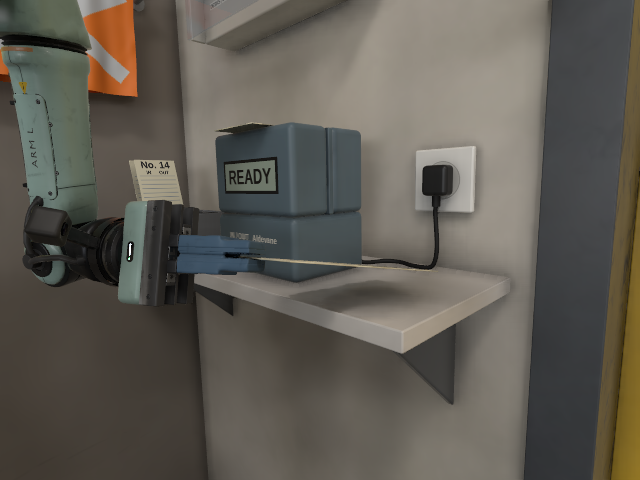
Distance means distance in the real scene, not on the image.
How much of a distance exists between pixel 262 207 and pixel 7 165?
62.7cm

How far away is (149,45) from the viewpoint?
94.5cm

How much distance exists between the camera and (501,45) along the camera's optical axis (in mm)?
459

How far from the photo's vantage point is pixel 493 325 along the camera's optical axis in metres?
0.504

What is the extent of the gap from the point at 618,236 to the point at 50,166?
1.903 ft

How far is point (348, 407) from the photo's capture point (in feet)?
2.332

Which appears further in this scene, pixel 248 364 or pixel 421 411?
pixel 248 364

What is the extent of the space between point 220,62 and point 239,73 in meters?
0.082

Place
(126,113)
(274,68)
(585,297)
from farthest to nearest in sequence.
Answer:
(126,113), (274,68), (585,297)

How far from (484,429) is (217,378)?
0.737 meters

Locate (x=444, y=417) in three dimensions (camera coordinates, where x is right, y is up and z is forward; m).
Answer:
(0.182, -0.260, 0.571)

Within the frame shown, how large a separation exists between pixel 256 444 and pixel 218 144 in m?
0.752

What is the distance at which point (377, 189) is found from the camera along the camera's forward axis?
1.997 ft

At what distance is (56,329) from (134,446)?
1.244ft

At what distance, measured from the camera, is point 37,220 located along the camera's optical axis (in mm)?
300

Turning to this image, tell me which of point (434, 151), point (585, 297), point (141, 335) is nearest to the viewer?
point (585, 297)

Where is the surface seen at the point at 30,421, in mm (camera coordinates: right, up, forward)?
(-624, -391, 840)

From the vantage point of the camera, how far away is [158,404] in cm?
104.0

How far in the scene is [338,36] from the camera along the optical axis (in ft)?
2.060

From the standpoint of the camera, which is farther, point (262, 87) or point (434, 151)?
point (262, 87)

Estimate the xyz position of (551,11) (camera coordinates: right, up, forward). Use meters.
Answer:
(0.244, 0.241, 0.411)

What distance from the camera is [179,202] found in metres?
0.850

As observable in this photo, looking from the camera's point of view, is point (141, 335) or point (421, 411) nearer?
point (421, 411)
